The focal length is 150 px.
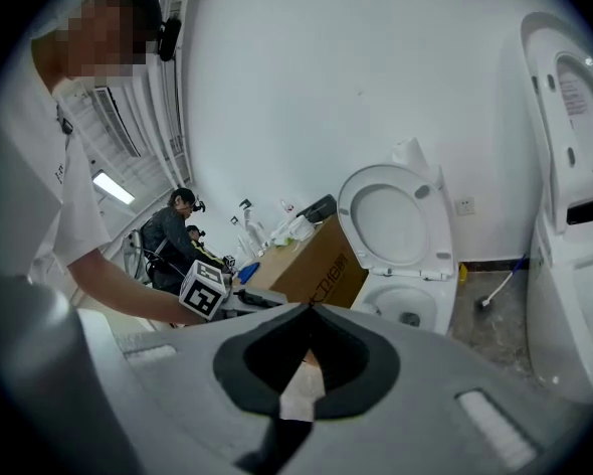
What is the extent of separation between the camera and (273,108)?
69.0 cm

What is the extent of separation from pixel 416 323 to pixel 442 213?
0.500 meters

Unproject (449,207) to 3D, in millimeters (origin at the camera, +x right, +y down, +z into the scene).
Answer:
(407, -75, 288)

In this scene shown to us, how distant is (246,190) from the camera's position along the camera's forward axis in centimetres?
160.8

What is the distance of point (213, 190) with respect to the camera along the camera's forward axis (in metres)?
2.479

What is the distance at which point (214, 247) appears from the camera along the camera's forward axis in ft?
11.234

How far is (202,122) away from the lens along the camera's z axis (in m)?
1.261

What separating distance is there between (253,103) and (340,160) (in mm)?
670

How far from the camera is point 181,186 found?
301.9 cm

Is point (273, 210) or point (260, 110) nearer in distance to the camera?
point (260, 110)

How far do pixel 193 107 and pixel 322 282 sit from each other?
6.967 feet

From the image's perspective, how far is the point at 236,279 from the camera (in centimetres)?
98.3

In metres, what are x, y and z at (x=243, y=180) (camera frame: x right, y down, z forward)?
(-0.555, -0.585, 1.490)

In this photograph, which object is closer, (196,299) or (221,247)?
(196,299)

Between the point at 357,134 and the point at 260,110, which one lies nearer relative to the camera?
the point at 357,134

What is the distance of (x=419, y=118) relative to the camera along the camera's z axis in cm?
34.2

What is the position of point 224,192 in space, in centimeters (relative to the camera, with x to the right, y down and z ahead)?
(-109.7, -66.6, 215.5)

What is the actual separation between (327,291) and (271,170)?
2.998ft

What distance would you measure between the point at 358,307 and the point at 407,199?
43.4 centimetres

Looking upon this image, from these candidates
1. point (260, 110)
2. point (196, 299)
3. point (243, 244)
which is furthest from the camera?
point (243, 244)

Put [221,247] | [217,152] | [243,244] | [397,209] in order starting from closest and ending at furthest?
[397,209]
[217,152]
[243,244]
[221,247]

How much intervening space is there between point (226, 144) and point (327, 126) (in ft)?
3.615

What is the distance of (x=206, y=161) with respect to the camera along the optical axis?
185.7 centimetres
